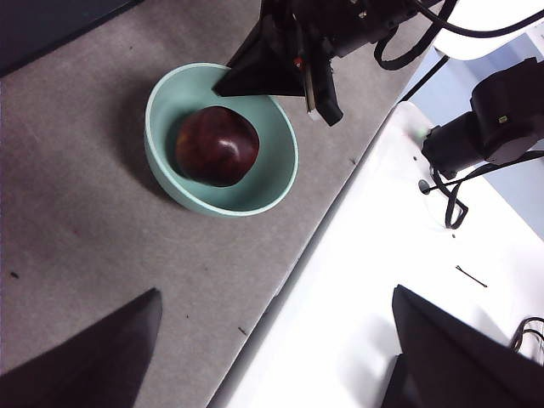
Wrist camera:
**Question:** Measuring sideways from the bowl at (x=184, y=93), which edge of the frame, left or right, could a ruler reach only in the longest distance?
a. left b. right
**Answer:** b.

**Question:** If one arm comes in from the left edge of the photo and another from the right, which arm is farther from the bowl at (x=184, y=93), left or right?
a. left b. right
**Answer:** b.

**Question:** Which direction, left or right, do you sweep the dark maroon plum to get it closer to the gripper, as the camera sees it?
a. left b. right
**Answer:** b.

